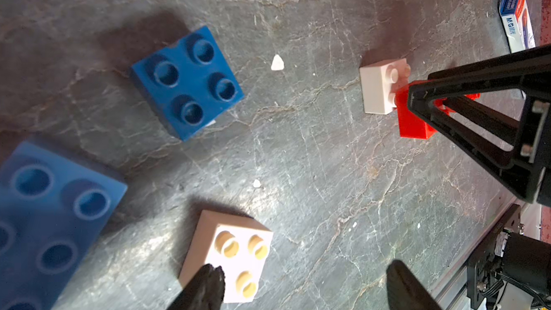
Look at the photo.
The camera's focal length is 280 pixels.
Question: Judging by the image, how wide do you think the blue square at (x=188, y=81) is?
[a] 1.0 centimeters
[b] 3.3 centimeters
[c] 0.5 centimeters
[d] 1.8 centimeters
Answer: [b] 3.3 centimeters

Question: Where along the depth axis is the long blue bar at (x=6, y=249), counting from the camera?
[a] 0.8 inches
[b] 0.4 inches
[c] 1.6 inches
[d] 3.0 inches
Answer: [d] 3.0 inches

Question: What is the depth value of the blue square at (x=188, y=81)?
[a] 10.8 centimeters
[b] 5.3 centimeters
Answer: [a] 10.8 centimeters

